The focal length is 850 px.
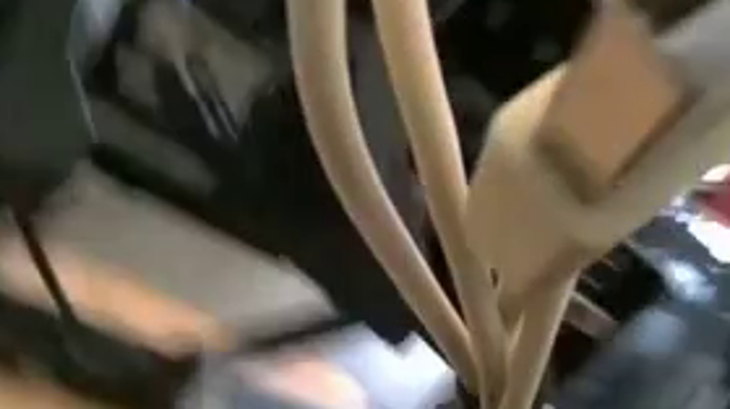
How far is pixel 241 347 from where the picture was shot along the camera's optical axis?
1.785 ft

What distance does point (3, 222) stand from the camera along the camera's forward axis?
0.536 meters

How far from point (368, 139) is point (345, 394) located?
1.552 ft

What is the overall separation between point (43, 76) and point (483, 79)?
1.067ft

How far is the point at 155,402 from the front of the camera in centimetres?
55.1

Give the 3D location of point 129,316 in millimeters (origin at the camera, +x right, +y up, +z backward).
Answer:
(-176, -85, -638)

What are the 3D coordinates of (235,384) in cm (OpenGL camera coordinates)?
(-9.2, -13.0, -60.3)

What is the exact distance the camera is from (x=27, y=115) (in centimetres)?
49.1

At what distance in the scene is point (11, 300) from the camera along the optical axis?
1.795 ft

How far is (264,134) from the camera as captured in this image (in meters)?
0.213

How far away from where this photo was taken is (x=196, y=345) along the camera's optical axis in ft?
1.864

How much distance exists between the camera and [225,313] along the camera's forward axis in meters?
0.766
